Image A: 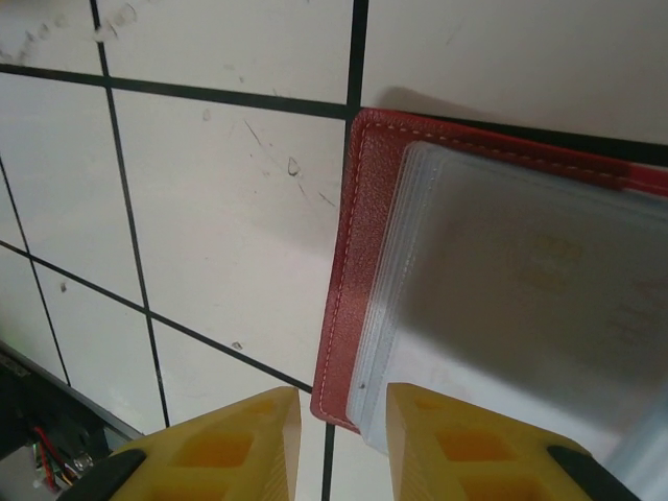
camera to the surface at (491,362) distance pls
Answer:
9.9 cm from the camera.
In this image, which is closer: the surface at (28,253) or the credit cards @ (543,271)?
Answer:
The credit cards @ (543,271), it seems.
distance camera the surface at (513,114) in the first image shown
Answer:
Close to 8.8 cm.
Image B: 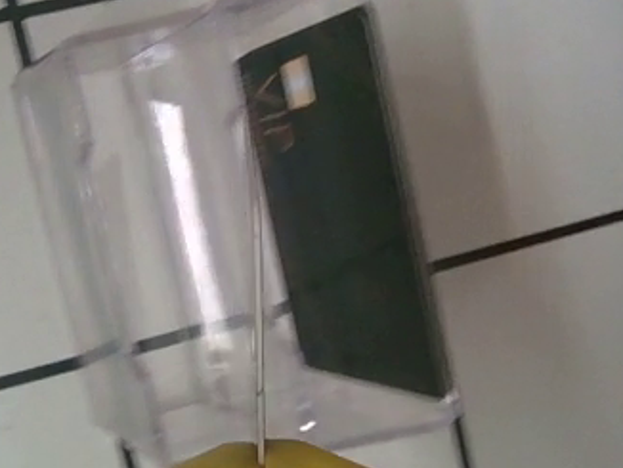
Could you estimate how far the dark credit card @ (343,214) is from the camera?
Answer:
About 17.7 cm from the camera.
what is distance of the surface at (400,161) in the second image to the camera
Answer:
The camera is 15.9 cm from the surface at (400,161) in the second image.
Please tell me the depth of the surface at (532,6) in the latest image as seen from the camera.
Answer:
It's 23.6 cm away.
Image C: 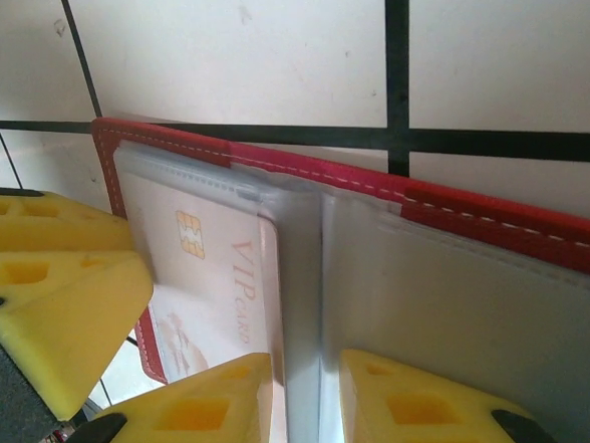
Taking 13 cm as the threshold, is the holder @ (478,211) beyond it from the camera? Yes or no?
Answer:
no
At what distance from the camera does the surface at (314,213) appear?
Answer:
The surface at (314,213) sits about 7.6 cm away.
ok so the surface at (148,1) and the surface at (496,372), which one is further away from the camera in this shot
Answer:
The surface at (148,1) sits farther back.
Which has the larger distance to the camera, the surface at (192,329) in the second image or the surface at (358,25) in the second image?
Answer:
The surface at (192,329) in the second image, I'd say.
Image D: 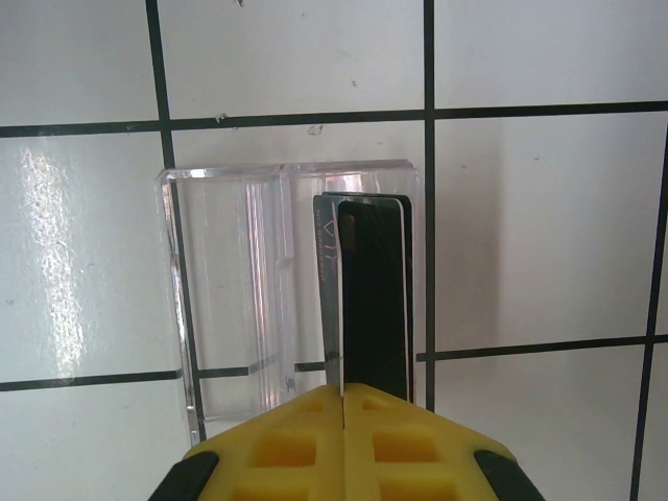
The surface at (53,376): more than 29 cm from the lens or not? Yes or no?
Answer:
no
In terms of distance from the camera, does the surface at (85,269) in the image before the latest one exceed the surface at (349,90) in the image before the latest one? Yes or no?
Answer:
yes
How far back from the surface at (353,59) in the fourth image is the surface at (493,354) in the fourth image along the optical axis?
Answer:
Around 2.6 cm deeper.
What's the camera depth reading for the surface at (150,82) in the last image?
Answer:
Close to 14.9 cm.
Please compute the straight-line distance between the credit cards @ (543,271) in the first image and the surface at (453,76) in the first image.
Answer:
Around 4.7 cm, point to point.
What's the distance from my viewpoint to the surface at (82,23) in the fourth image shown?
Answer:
14.4 cm.
